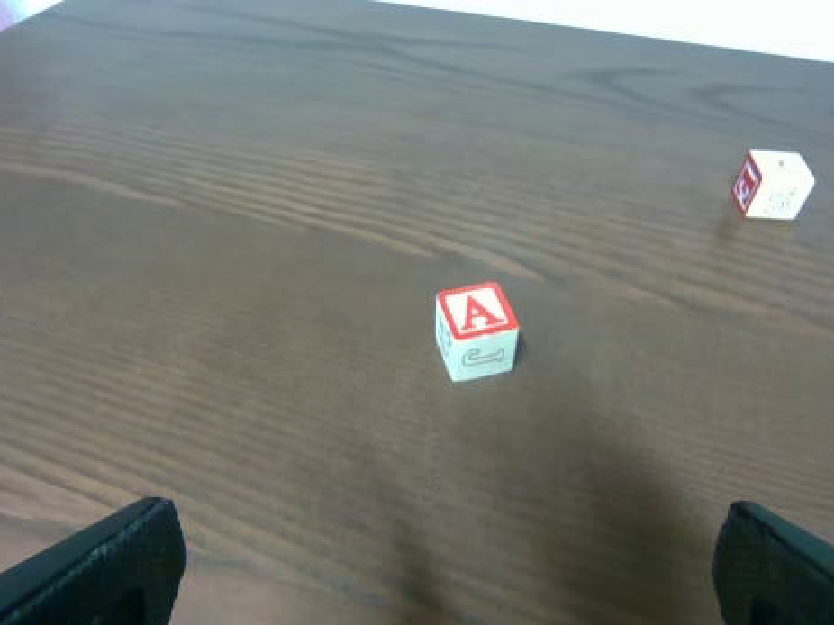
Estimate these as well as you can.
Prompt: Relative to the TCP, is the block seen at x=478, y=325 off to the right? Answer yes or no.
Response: Yes.

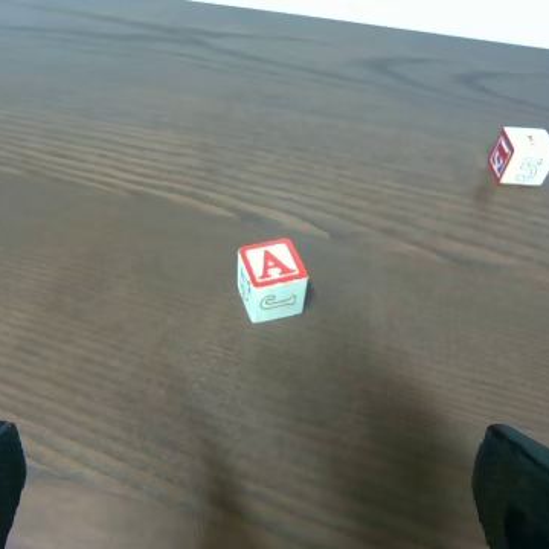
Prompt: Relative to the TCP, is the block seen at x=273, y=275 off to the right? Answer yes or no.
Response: Yes.

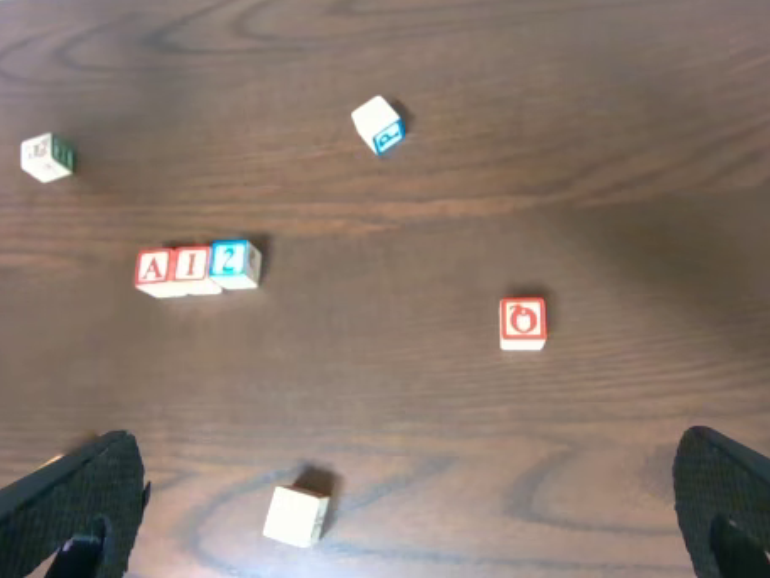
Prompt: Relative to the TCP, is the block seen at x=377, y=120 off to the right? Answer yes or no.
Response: No.

